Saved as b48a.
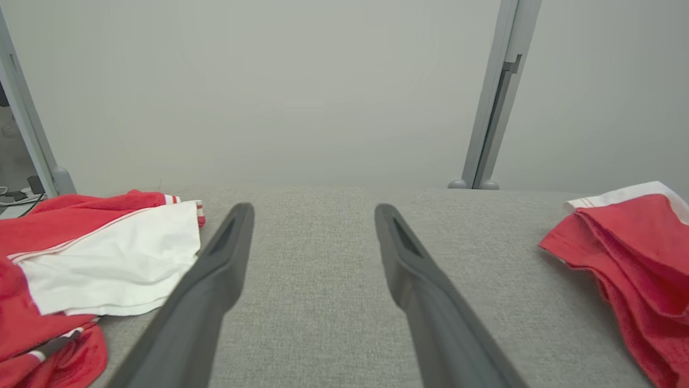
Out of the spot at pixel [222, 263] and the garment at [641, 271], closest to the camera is the spot at pixel [222, 263].
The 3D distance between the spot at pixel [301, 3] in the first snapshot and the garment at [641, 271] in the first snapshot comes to 585 millimetres.
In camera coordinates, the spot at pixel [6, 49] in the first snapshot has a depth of 587 millimetres.
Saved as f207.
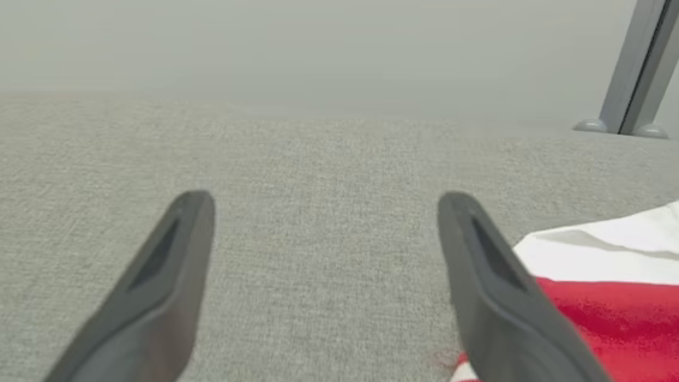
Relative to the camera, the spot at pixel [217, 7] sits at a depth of 654 millimetres.
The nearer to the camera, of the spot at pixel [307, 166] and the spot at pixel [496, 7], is the spot at pixel [307, 166].
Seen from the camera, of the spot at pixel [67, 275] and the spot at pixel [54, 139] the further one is the spot at pixel [54, 139].
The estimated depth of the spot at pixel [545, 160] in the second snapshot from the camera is 353 millimetres.
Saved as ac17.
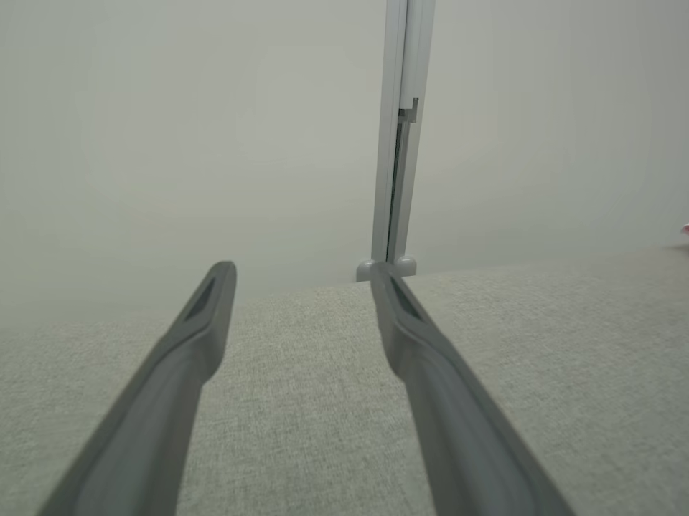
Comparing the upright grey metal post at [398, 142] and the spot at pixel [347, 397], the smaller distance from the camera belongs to the spot at pixel [347, 397].
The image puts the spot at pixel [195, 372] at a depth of 72 millimetres.
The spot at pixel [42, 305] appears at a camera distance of 491 millimetres.
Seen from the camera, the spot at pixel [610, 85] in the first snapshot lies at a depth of 617 millimetres.
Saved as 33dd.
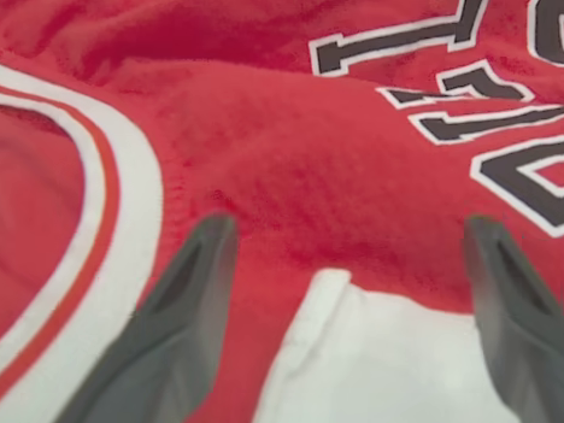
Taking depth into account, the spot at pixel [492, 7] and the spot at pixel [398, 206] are 91 millimetres apart.
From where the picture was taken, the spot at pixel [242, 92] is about 158 millimetres away.
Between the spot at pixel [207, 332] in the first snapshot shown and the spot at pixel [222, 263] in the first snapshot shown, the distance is 16 millimetres.
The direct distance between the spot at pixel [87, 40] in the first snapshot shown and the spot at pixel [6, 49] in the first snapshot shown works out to 196 millimetres.
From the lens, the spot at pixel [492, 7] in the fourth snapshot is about 178 millimetres away.
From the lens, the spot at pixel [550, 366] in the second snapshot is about 70 millimetres away.
